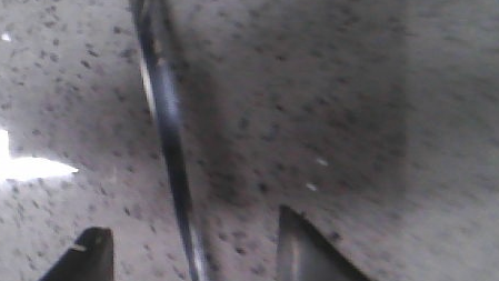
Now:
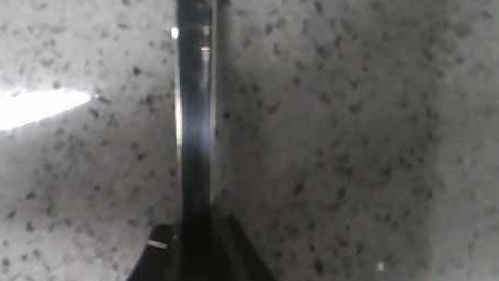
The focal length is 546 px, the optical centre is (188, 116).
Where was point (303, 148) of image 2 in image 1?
[246, 89]
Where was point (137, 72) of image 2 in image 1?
[117, 31]
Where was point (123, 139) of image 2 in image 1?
[108, 84]
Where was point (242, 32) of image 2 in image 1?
[196, 0]
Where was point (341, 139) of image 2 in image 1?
[274, 82]
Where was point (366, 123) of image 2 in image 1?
[292, 69]
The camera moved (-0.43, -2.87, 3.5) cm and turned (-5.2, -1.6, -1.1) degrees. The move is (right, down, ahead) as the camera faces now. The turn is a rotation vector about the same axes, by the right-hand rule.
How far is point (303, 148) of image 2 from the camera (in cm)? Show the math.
Match in image 1: (246, 89)
Lens distortion: small
Corrected for the turn = (246, 89) rotated by (5.2, 1.6, 1.1) degrees = (263, 40)
Shift in y = 40 - 148 = -108 px
Pixels from centre = 40 - 116 = -76 px
Depth = (focal length * move down - pixels from centre * move ahead) / shift = (546 * (-2.87) - (-76) * 3.5) / (-108) = (-1567.02 - (-266)) / (-108) = -1301.02 / (-108) = 12.0 cm
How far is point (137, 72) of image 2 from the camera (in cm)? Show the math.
Match in image 1: (117, 31)
Lens distortion: small
Corrected for the turn = (117, 31) rotated by (5.2, 1.6, 1.1) degrees = (133, -21)
Shift in y = -21 - 72 = -93 px
Pixels from centre = -21 - 116 = -137 px
Depth = (focal length * move down - pixels from centre * move ahead) / shift = (546 * (-2.87) - (-137) * 3.5) / (-93) = (-1567.02 - (-479.5)) / (-93) = -1087.52 / (-93) = 11.7 cm
